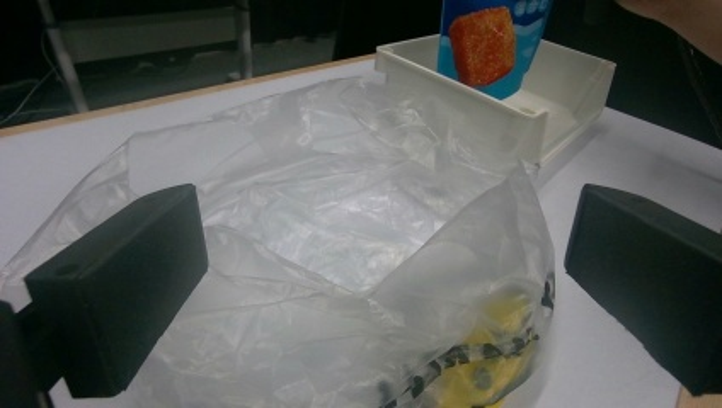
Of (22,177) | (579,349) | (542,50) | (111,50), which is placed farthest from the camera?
(111,50)

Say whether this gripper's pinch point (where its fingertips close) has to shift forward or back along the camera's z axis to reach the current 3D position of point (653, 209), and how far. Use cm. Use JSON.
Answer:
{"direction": "back", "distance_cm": 3.4}

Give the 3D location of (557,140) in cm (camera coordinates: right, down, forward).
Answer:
(23.8, -7.8, 44.7)

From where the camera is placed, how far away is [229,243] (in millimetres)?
157

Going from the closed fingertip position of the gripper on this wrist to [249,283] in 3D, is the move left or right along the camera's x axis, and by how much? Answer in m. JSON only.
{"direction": "left", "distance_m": 0.055}

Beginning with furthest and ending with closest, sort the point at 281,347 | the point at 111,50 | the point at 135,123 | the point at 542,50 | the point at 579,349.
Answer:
the point at 111,50 → the point at 542,50 → the point at 135,123 → the point at 579,349 → the point at 281,347

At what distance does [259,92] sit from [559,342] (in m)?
0.422

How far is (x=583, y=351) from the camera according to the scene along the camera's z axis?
0.243 metres

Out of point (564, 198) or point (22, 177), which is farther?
point (564, 198)

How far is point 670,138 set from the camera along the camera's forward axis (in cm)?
55.8

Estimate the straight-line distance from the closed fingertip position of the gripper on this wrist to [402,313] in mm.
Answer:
64

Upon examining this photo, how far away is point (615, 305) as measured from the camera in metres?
0.082

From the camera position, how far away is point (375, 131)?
347 mm

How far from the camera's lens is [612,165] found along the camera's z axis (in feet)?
1.517

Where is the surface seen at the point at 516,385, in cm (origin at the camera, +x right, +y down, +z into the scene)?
(8.5, 9.9, 20.0)

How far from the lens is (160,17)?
1502 millimetres

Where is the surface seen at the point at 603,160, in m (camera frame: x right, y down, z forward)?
(0.311, -0.056, 0.470)

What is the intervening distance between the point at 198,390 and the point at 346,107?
0.250m

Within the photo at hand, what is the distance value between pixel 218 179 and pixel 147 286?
0.795 ft

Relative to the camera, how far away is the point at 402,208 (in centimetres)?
32.8

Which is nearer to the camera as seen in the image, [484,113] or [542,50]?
[484,113]

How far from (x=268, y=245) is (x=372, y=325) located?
5.43 inches

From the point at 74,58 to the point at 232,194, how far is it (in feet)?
5.244

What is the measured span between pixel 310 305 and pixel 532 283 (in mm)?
149

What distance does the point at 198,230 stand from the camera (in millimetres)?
84

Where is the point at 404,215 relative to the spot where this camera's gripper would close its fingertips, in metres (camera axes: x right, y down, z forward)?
(0.028, 0.007, 0.210)

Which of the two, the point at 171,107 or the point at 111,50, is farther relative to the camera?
the point at 111,50
